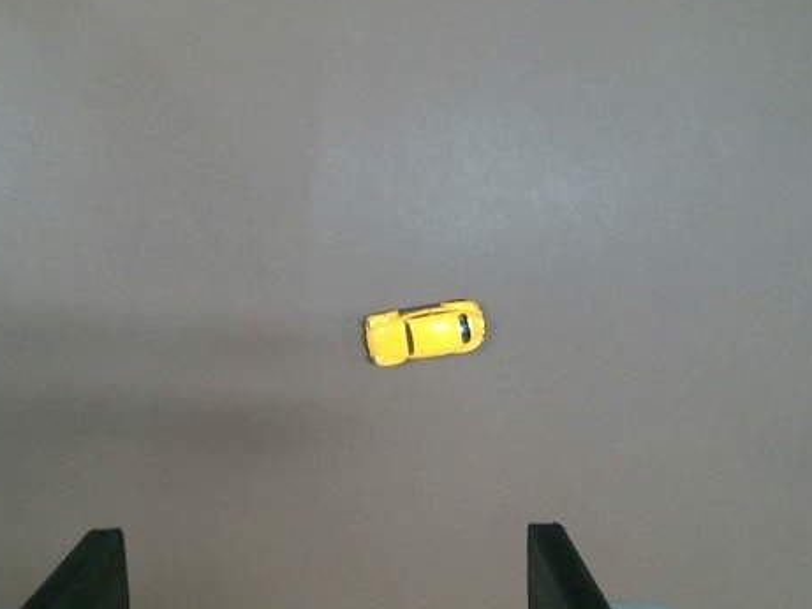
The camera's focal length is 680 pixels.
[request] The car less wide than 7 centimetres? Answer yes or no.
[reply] yes
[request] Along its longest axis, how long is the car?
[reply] I'd guess 10.8 centimetres.
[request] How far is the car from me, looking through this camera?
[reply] Roughly 59.8 centimetres from the viewpoint.
